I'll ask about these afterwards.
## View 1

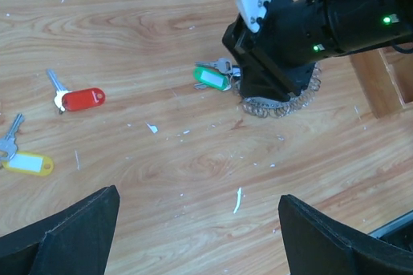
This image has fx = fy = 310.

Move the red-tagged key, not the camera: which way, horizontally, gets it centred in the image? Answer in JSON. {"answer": "right"}
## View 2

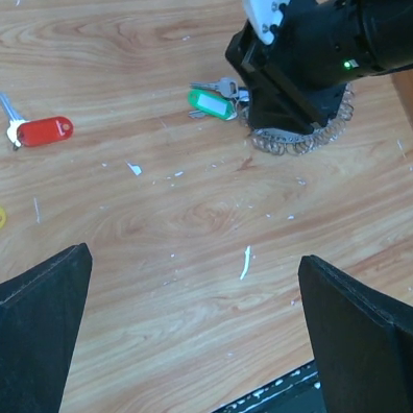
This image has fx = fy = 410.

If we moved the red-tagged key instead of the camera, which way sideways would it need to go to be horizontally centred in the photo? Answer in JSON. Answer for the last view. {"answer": "right"}
